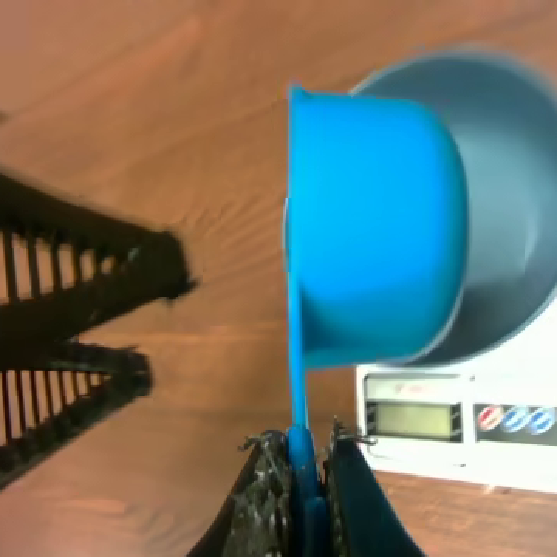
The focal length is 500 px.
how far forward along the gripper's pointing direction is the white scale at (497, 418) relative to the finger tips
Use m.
0.163

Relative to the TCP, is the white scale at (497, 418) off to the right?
yes

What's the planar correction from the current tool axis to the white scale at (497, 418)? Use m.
right: 0.102, down: 0.128

